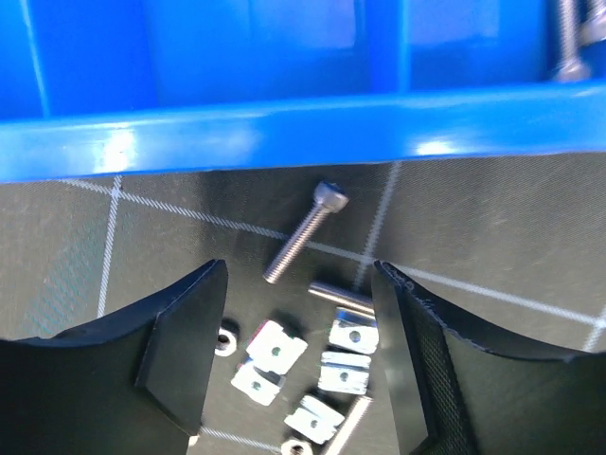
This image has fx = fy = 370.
[request] How far is it from the fingertips to the screw at (305, 232)?
[reply] Around 0.6 in
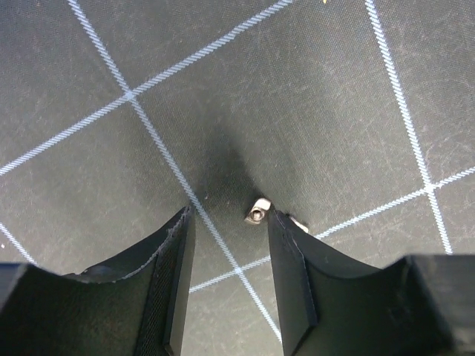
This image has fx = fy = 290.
[request] How far is it from the fingertips to the tiny shiny silver fastener at (257, 213)?
[reply] Around 0.5 in
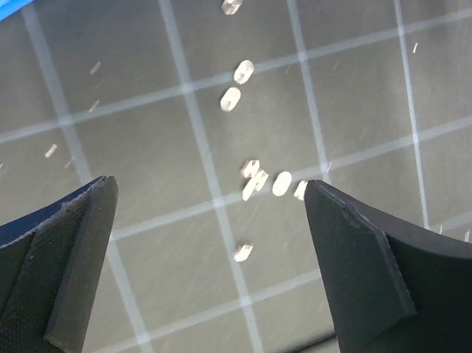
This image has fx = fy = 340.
[request] How far is it from the fingertips to the nuts at (260, 180)?
[reply] Around 7.0 in
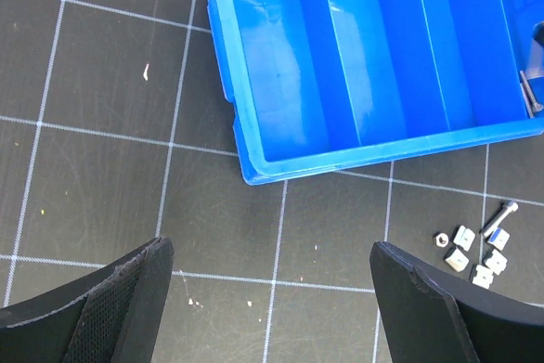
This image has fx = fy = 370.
[request] How far is it from the fingertips to the loose silver screw at (499, 219)?
[reply] Around 12.7 in
